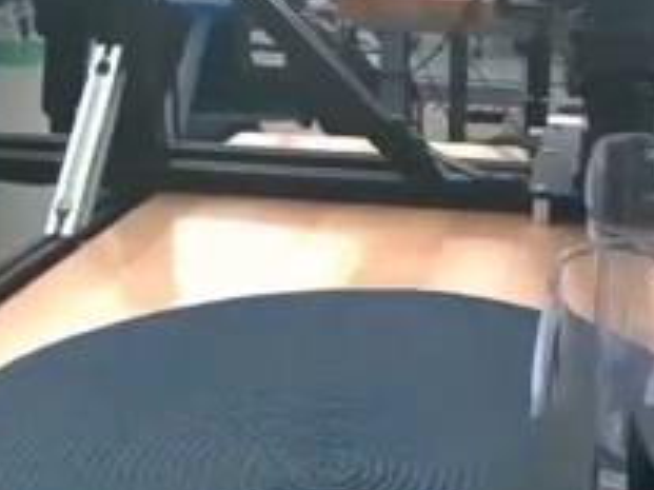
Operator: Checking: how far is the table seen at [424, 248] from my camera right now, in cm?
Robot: 68.3 cm
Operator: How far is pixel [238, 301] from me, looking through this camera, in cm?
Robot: 60.5 cm
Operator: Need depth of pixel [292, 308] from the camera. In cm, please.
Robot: 59.2 cm
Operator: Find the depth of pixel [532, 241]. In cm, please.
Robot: 69.1 cm
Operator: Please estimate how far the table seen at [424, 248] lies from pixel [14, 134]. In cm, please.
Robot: 39.9 cm
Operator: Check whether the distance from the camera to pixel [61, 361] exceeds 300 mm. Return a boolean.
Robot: True
